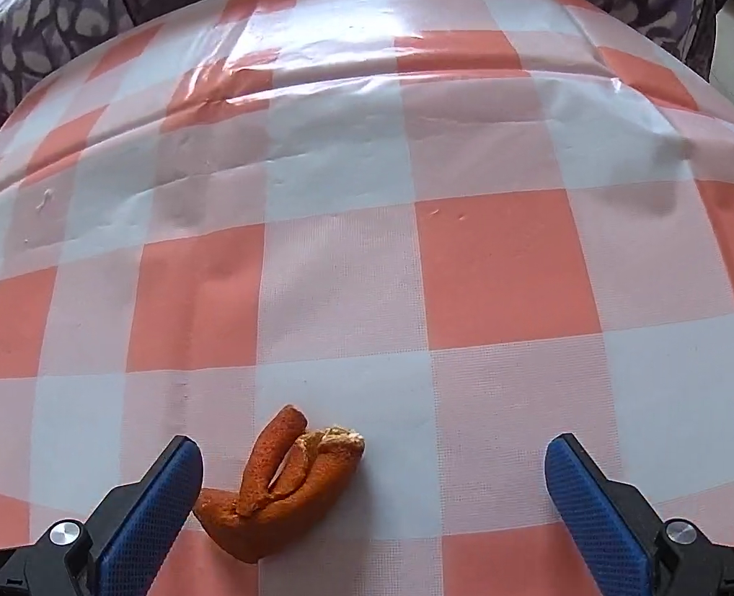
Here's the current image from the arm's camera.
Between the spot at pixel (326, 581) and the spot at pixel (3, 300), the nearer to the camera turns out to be the spot at pixel (326, 581).
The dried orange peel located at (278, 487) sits 10.7 cm from the camera.
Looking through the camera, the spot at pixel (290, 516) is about 10.4 cm away.
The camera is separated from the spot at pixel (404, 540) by 11.3 cm.
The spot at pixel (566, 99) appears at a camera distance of 15.9 cm.
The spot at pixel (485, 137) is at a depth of 16.0 cm.
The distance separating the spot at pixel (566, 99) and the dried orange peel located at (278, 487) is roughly 17.7 cm.
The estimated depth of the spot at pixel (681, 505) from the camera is 10.0 cm.
